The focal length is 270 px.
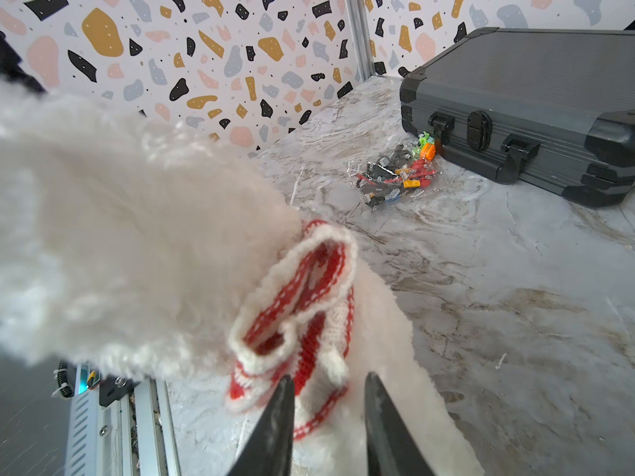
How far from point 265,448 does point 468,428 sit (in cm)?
23.6

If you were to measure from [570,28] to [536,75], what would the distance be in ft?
0.424

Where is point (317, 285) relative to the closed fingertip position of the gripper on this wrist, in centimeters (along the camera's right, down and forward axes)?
(-0.3, -3.3, 0.7)

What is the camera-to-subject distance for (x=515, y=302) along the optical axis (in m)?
0.269

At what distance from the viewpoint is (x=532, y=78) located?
0.330 m

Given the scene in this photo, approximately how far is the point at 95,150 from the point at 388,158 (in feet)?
1.336

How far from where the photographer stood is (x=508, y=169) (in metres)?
0.338

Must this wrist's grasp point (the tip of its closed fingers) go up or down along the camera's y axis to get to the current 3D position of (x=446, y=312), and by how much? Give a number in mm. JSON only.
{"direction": "down", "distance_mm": 27}

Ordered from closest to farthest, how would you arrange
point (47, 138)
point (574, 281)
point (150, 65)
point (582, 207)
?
point (47, 138), point (574, 281), point (582, 207), point (150, 65)

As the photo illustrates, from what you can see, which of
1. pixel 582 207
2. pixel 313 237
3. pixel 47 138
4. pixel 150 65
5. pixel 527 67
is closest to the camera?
pixel 47 138

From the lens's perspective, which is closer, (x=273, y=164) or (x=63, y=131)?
(x=63, y=131)

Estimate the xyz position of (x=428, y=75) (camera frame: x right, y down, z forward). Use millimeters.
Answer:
(179, -246, 422)

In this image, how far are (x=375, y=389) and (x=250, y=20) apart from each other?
733mm

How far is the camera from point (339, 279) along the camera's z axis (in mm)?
100

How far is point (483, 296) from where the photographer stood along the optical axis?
0.283 m

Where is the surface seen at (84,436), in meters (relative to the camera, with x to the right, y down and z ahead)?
(-0.284, 0.228, 0.345)

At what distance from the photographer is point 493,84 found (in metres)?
0.348

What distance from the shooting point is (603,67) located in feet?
0.977

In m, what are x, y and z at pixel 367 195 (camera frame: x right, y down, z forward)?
(0.076, -0.060, 0.403)

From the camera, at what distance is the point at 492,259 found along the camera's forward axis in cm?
30.4

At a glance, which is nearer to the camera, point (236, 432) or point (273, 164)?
point (236, 432)

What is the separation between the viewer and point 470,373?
246 mm

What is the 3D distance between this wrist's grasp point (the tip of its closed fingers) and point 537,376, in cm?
24.0

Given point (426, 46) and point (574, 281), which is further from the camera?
point (426, 46)

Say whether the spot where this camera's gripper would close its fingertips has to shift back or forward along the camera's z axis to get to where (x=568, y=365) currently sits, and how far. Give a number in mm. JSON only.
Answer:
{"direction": "forward", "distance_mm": 129}

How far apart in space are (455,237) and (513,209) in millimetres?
82

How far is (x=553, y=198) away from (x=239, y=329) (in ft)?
1.337
